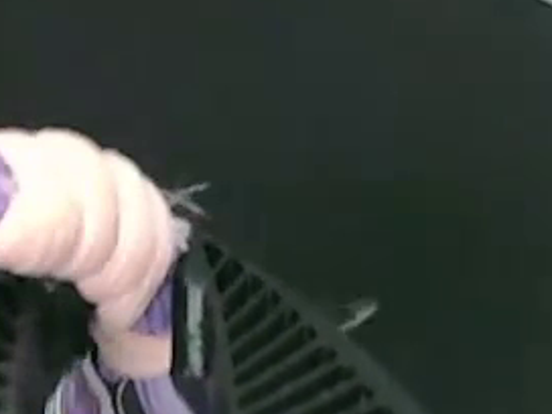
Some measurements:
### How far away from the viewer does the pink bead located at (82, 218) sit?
0.11 m

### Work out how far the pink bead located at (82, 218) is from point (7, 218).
0.01 m

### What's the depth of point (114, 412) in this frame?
0.13 m

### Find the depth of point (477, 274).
0.38 m

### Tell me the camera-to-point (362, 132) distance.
0.37 m

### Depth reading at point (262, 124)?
0.35 m

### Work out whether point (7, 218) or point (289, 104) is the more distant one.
Point (289, 104)

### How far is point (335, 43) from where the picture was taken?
0.37 m

